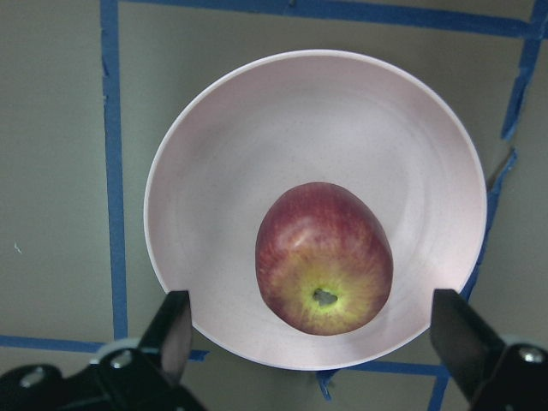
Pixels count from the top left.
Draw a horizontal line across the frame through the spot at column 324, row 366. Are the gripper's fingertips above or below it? above
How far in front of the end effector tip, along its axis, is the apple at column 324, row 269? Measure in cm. 2.6 centimeters
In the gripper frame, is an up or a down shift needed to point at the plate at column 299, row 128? up
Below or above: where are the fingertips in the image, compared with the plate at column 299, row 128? below
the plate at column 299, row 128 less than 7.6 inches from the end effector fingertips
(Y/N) Y
